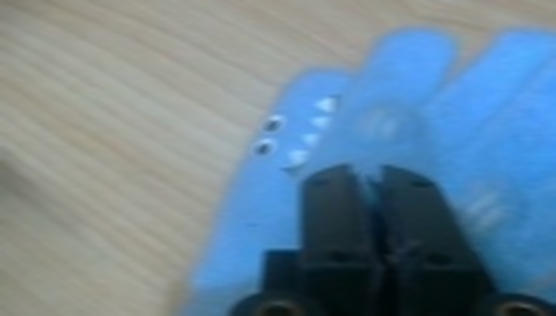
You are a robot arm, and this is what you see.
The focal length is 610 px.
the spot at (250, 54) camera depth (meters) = 0.22
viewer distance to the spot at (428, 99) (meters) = 0.12
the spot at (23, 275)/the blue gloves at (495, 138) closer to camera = blue gloves at (495, 138)
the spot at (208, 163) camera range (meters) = 0.20
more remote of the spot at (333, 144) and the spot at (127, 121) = spot at (127, 121)
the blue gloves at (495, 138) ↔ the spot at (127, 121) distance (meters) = 0.13
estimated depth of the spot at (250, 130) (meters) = 0.20
